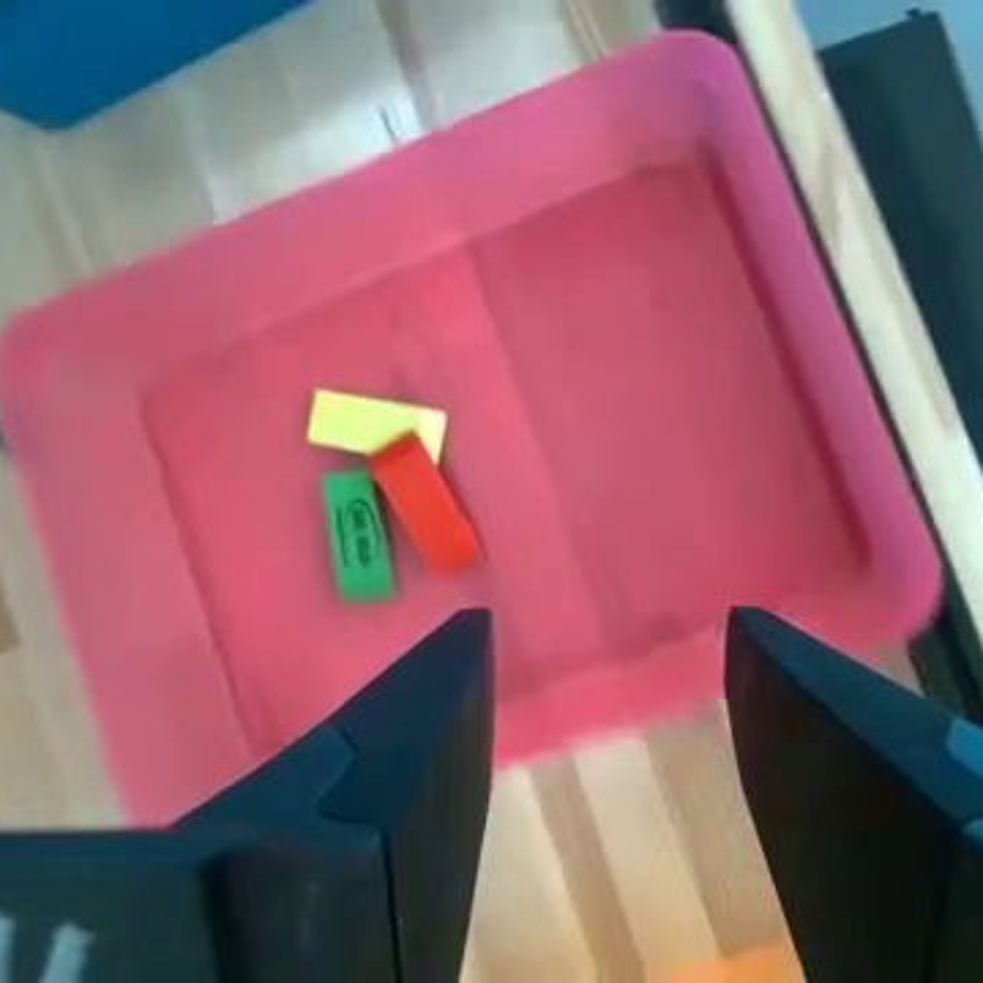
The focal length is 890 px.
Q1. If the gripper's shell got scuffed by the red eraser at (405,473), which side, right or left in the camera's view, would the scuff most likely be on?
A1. left

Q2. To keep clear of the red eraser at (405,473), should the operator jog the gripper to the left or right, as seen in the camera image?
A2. right

